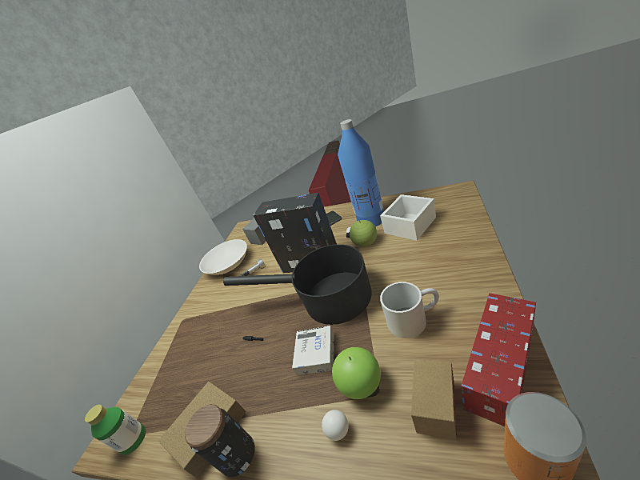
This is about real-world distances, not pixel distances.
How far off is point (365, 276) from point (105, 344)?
27.63 inches

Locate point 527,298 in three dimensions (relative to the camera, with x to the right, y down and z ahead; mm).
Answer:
(977, 277, 1467)

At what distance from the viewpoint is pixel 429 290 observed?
23.63 inches

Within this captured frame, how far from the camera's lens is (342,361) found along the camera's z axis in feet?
1.735

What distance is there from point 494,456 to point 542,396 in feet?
0.417

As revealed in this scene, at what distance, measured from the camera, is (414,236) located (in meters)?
0.828

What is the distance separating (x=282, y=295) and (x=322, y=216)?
0.234 m

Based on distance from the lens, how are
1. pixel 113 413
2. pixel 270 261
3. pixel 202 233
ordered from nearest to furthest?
1. pixel 113 413
2. pixel 270 261
3. pixel 202 233

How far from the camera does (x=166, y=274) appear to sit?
103.5 centimetres

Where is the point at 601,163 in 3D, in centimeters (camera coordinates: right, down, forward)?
(187.6, -51.0, 208.0)

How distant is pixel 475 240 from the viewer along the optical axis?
764mm

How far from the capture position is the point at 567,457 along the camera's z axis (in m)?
0.322

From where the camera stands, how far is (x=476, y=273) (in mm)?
684

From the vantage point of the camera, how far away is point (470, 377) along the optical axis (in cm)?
44.9

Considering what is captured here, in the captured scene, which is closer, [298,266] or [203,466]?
[203,466]

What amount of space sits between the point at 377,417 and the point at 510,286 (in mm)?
373

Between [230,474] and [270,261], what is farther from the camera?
[270,261]
